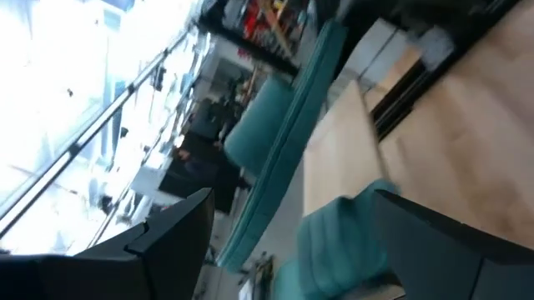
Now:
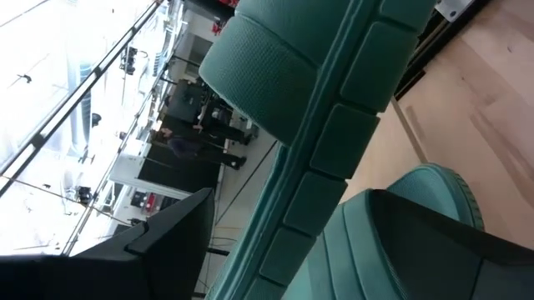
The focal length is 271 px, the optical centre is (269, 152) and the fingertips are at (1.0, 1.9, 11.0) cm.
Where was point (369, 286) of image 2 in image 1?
[334, 258]
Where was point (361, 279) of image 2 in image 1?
[330, 253]
